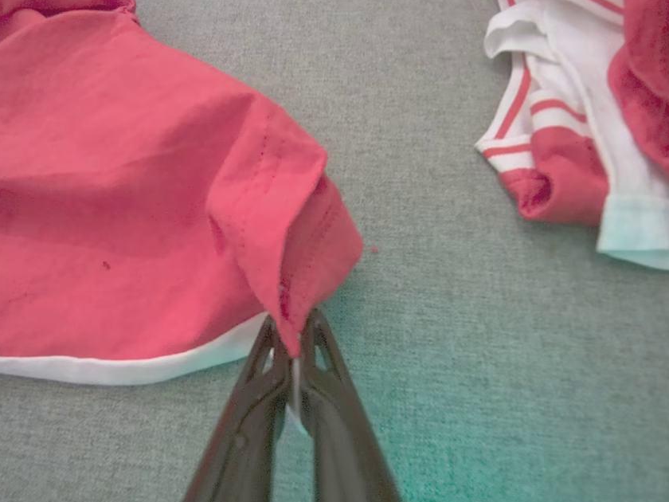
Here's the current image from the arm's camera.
checking depth order, the surface at (x=355, y=12) or the surface at (x=499, y=402) nearer the camera?
Answer:
surface at (x=499, y=402)
checking depth order, the surface at (x=436, y=296) or the surface at (x=324, y=398) nearer the camera?
Answer:
surface at (x=324, y=398)
checking depth order, the surface at (x=386, y=289) or the surface at (x=317, y=178) nearer the camera?
Answer:
surface at (x=317, y=178)
Find the distance between the surface at (x=335, y=221) and the camera. (in mm) No need to be exact. Digits only.
Answer:
106
How far apart, point to point, are the surface at (x=355, y=12) and the surface at (x=386, y=289)? (in mm) No need to be exact. Digits only.
Answer:
156
Length of the straight line joining the surface at (x=317, y=178) and the surface at (x=335, y=221)? (in mm) No need to be exact. Digits only.
Answer:
12
